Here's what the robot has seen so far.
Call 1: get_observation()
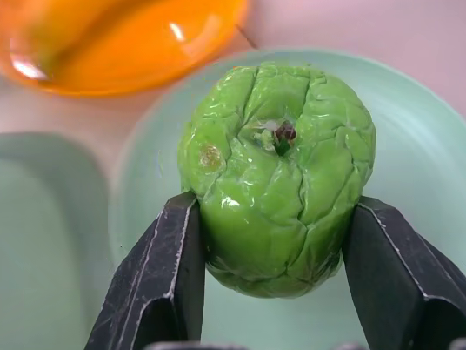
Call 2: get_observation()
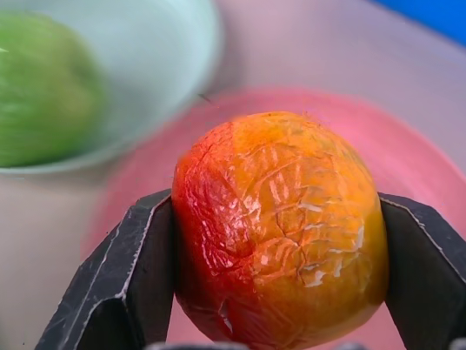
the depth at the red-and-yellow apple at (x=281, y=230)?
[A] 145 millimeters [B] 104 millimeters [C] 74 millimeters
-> C
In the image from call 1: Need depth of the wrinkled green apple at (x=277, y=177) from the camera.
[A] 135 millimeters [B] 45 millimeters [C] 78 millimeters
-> C
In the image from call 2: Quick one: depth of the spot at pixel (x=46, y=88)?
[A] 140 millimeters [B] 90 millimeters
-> A
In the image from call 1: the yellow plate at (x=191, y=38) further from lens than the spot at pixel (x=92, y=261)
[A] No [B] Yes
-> B
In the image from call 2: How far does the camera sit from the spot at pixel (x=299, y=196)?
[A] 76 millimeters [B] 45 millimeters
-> A
